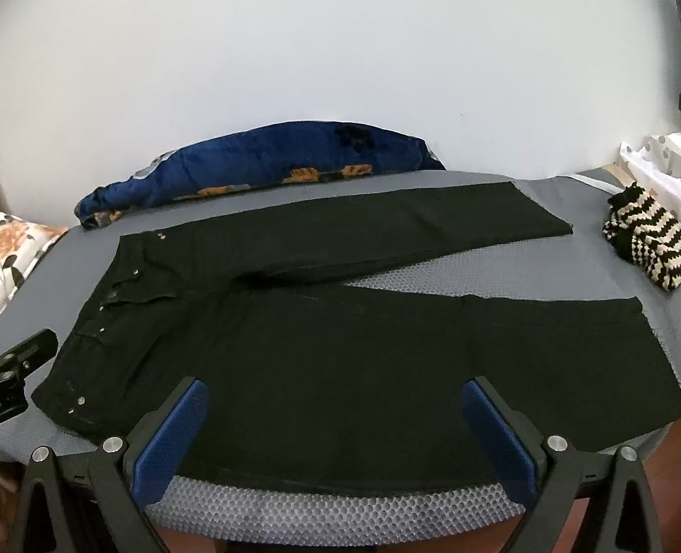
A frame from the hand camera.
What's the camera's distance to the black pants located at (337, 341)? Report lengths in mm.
274
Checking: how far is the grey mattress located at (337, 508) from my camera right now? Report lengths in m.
0.160
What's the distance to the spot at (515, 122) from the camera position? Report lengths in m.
0.560
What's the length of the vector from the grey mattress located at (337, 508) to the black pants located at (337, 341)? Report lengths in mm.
148
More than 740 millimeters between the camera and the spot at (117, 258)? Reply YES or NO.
NO
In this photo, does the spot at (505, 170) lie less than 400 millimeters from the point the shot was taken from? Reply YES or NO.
NO
